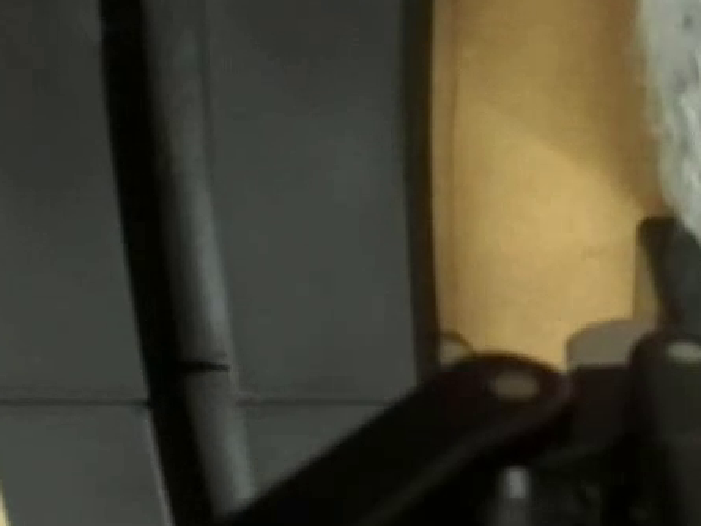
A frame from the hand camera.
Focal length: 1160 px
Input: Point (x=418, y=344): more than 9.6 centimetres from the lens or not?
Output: Yep
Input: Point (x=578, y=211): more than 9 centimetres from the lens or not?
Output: Yep
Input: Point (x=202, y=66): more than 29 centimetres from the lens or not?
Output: Nope
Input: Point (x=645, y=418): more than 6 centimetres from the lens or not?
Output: Yep
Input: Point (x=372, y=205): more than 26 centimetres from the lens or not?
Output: Nope
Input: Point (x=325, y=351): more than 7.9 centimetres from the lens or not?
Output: Yep
